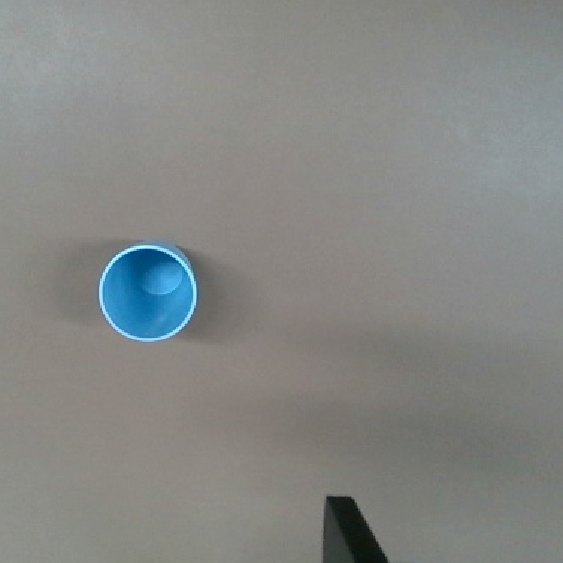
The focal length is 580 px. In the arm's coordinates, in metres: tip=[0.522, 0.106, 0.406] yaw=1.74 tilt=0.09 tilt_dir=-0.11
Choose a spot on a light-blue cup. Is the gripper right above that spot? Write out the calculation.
Light-blue cup: at (150, 287)
Where the gripper would land: (190, 292)
Gap right in the picture ≈ -0.042 m
Gap up in the picture ≈ -0.012 m
Picture right, in the arm's axes = (cos(yaw), sin(yaw)) = (cos(1.74), sin(1.74)) = (-0.168, 0.986)
Picture up, in the arm's axes = (-sin(yaw), cos(yaw)) = (-0.986, -0.168)
Move = gap right × picture right + gap up × picture up = -0.042 × (-0.168, 0.986) + (-0.012) × (-0.986, -0.168) = (0.019, -0.039) m
Target = tip + move = (0.522, 0.106) + (0.019, -0.039) = (0.541, 0.067) m
Length of the move = √(0.019² + (-0.039)²) = 0.043 m
Lined up (within 0.02 m)? 0.043 ≥ 0.02, so no
